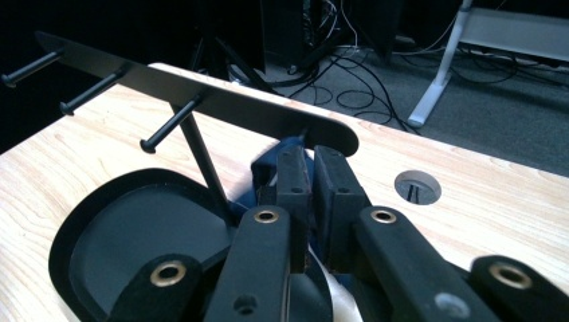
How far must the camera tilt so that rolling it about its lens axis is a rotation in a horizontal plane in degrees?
43

